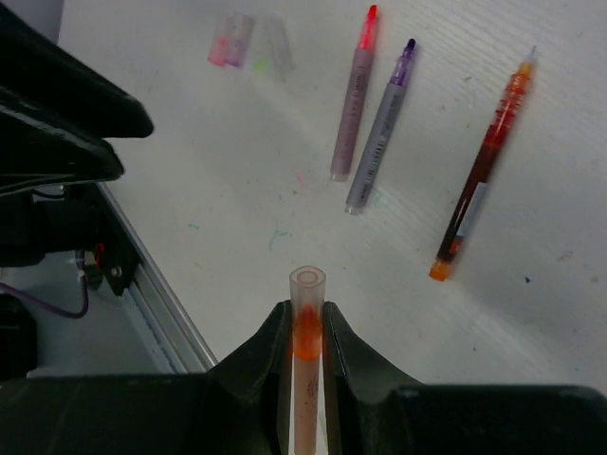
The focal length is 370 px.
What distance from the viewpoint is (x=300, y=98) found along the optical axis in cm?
26.2

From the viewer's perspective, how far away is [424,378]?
0.225 m

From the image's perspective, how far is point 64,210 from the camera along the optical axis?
430 millimetres

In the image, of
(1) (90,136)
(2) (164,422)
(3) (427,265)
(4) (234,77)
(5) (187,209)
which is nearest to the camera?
(2) (164,422)

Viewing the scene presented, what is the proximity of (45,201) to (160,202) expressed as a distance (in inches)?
5.99

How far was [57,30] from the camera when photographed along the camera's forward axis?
0.542 m

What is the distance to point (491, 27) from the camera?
18.4 cm

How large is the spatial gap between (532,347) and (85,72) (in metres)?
0.225

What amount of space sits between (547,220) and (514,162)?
32mm

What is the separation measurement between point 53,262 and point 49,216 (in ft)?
0.778

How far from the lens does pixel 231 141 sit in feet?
1.024

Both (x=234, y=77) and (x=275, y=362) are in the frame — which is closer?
(x=275, y=362)

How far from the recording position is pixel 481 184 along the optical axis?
0.616ft

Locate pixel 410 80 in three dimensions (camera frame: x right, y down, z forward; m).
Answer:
(0.057, -0.088, 0.212)

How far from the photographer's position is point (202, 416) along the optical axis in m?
0.035

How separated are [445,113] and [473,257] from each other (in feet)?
0.261

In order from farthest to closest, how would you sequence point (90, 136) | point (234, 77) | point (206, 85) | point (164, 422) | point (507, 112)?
point (206, 85)
point (234, 77)
point (507, 112)
point (90, 136)
point (164, 422)

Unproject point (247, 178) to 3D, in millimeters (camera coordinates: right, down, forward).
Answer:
(-52, -45, 305)

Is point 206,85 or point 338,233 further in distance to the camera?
point 206,85

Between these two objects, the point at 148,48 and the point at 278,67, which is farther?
the point at 148,48

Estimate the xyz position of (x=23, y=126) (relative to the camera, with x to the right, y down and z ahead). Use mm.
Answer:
(-80, -30, 102)

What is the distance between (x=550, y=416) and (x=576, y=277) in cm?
17.3

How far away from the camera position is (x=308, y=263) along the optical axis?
273 millimetres
